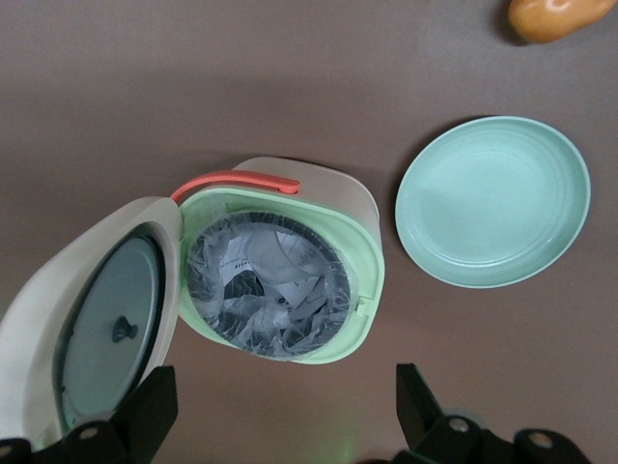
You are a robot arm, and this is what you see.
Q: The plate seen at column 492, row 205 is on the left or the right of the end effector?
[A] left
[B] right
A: B
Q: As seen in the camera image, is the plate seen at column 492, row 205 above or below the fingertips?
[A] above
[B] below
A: A
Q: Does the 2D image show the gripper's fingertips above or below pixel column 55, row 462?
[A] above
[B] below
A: A
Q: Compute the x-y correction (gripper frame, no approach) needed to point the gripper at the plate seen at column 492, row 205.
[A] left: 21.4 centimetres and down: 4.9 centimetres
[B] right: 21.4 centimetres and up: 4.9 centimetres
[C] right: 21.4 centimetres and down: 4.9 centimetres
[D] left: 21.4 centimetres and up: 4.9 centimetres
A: B
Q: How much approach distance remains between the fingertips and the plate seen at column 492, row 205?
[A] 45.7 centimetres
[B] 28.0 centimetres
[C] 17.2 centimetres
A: B
